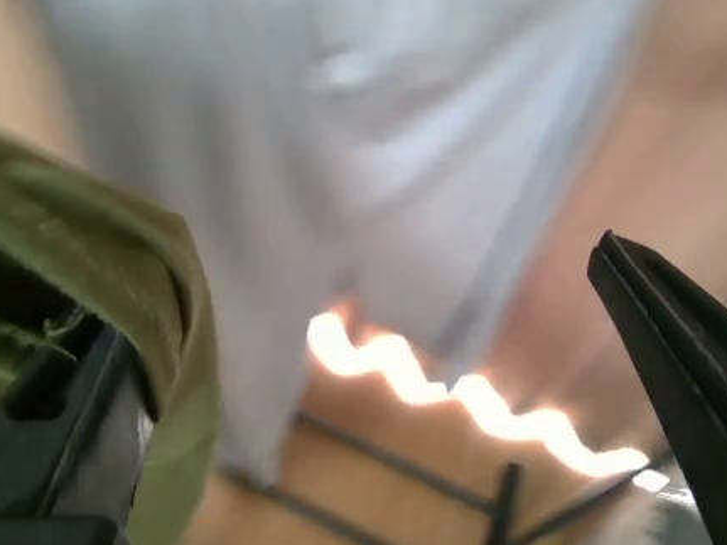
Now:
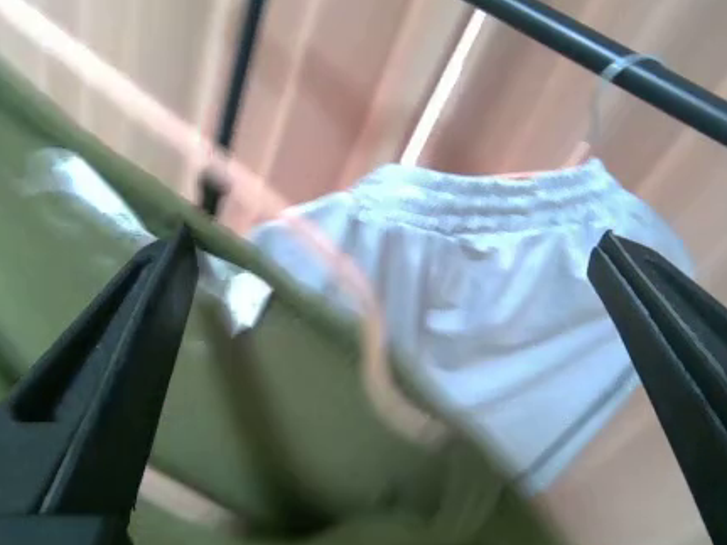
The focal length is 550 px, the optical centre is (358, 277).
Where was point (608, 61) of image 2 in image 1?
out of view
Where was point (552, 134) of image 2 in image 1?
out of view
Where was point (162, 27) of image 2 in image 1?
out of view
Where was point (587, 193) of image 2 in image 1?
out of view
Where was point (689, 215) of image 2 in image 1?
out of view
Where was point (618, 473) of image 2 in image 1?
[597, 224]
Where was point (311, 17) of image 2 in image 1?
out of view
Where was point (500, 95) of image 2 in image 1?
out of view
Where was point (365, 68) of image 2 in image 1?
out of view
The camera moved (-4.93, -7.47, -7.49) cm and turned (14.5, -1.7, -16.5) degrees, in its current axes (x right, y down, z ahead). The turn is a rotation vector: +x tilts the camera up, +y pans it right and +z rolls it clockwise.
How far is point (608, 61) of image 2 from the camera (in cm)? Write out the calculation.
In image 1: out of view, so can't triangulate
Depth ≈ 33.5 cm
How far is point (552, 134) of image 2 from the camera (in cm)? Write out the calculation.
In image 1: out of view, so can't triangulate
Depth ≈ 67.3 cm
